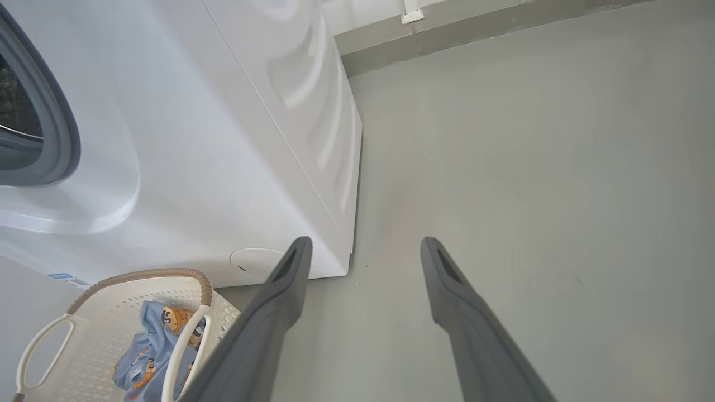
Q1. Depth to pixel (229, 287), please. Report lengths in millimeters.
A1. The camera is 513 millimeters from pixel (229, 287).

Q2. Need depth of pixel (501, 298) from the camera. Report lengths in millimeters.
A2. Looks like 363 millimeters.

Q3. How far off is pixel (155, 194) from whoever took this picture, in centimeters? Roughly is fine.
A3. Somewhere near 29 centimeters.

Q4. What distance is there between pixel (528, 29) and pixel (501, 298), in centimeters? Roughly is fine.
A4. I get 79 centimeters.

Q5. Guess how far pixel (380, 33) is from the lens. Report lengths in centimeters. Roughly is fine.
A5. The camera is 89 centimeters from pixel (380, 33).

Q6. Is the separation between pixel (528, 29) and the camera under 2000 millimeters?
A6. yes

